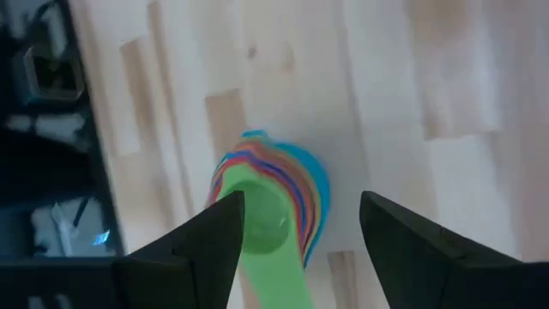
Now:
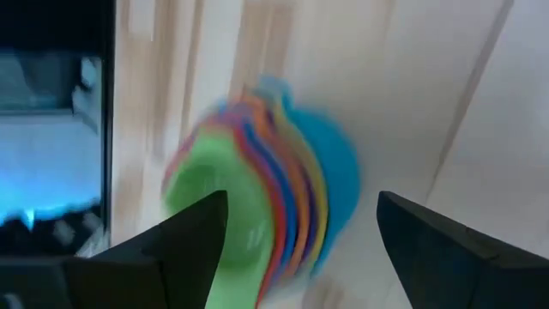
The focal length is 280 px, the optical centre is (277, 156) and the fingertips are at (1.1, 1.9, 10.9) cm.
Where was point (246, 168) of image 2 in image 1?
[268, 181]
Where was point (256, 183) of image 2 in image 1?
[277, 190]
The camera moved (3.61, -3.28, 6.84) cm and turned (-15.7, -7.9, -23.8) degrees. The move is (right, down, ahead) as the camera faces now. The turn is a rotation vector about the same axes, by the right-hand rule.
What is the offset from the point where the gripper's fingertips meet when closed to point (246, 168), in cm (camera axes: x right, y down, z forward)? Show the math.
Match in image 1: (268, 181)
Lens distortion: small
Without the rotation = (268, 181) rotated by (15.7, 7.9, 23.8) degrees = (313, 108)
Shift in x = 313 - 246 = 67 px
Pixels from centre = 313 - 277 = 36 px
Depth = (focal length · move right - pixels from centre · move ahead) / shift = (280 · 3.61 - 36 · 6.84) / 67 = (1010.8 - 246.24) / 67 = 764.56 / 67 = 11.4 cm
Right of the camera = (x - centre x) · depth / focal length = (246 - 277) · 11.4 / 280 = -1.3 cm
Down from the camera = (y - centre y) · depth / focal length = (168 - 156) · 11.4 / 280 = 0.5 cm
Offset = (right, down, depth) - fingertips = (-1.3, 0.5, 11.4) - (1.1, 1.9, 10.9) = (-2.4, -1.4, 0.5) cm
Between the fingers? maybe
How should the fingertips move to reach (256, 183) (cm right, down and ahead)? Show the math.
Match in image 1: (277, 190)
Lens distortion: small
Without the rotation = (277, 190) rotated by (15.7, 7.9, 23.8) degrees = (317, 120)
Shift in y = 120 - 183 = -63 px
Pixels from centre = 120 - 156 = -36 px
Depth = (focal length · move down - pixels from centre · move ahead) / shift = (280 · (-3.28) - (-36) · 6.84) / (-63) = (-918.4 - (-246.24)) / (-63) = -672.16 / (-63) = 10.7 cm
Right of the camera = (x - centre x) · depth / focal length = (256 - 277) · 10.7 / 280 = -0.8 cm
Down from the camera = (y - centre y) · depth / focal length = (183 - 156) · 10.7 / 280 = 1.0 cm
Offset = (right, down, depth) - fingertips = (-0.8, 1.0, 10.7) - (1.1, 1.9, 10.9) = (-1.9, -0.9, -0.2) cm
Between the fingers? yes
